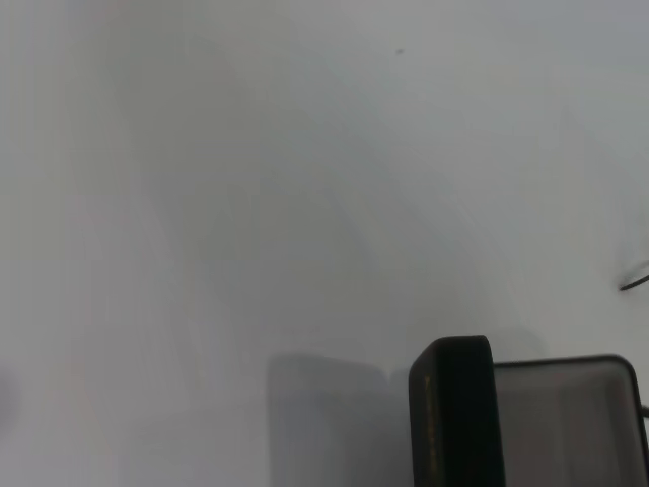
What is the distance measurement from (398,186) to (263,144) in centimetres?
7.4

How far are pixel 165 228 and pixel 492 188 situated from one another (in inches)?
7.19

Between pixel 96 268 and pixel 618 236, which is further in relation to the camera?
pixel 618 236

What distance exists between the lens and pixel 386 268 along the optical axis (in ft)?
0.988

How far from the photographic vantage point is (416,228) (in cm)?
31.8

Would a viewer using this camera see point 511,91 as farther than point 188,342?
Yes

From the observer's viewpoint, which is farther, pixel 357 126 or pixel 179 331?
pixel 357 126

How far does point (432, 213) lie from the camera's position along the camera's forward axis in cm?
32.6

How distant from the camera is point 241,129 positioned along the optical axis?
310 mm

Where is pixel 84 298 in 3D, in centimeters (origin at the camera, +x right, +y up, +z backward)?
(-9.3, -2.1, -24.9)

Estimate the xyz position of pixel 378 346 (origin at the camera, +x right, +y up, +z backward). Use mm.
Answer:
(28, -46, -281)

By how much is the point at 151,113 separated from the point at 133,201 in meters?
0.050

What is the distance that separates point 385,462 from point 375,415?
19 mm

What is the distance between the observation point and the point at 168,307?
258mm

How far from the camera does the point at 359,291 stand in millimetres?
290

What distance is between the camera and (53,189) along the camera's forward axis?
26.5 centimetres

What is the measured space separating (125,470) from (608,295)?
261mm

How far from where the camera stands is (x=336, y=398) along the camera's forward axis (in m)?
0.263

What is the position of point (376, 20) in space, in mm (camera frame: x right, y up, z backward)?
(36, 137, -379)

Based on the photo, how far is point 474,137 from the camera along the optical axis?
14.22 inches

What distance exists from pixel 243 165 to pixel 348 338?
0.098 m
